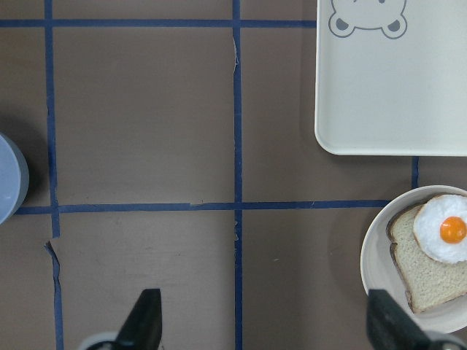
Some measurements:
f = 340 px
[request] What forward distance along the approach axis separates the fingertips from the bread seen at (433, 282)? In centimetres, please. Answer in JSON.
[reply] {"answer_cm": 27.8}
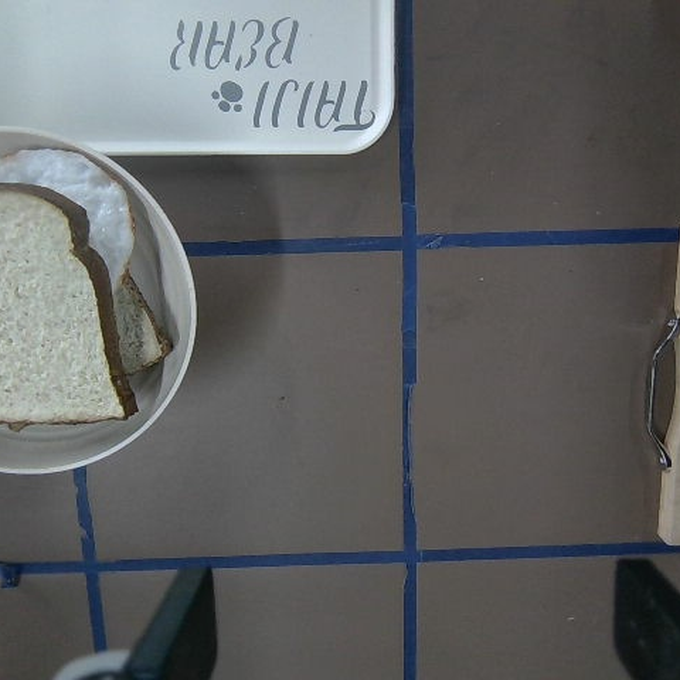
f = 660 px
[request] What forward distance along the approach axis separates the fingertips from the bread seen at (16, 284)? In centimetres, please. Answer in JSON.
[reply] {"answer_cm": 19.1}
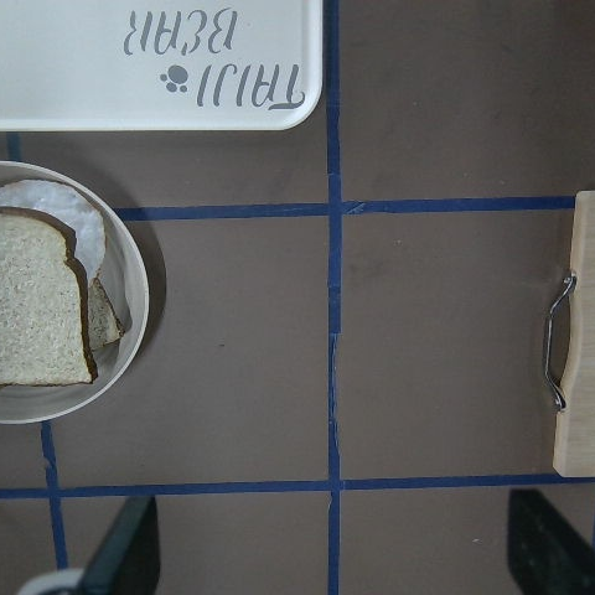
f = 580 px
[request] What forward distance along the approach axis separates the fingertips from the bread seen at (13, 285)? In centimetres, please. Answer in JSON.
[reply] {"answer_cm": 26.3}
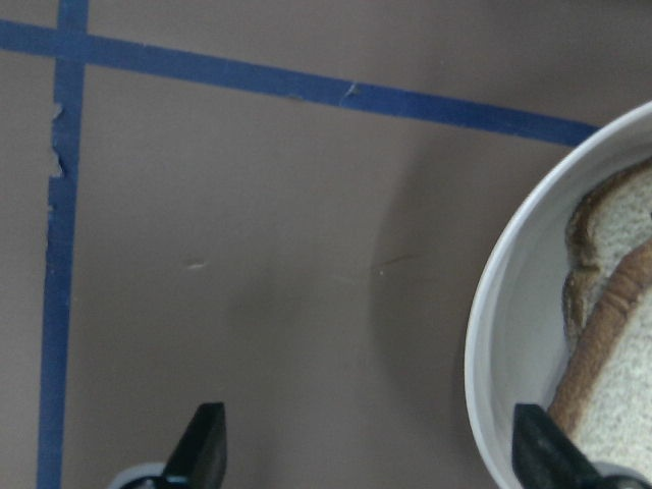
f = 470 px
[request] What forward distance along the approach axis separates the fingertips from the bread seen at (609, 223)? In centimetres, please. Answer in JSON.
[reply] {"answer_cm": 2.8}
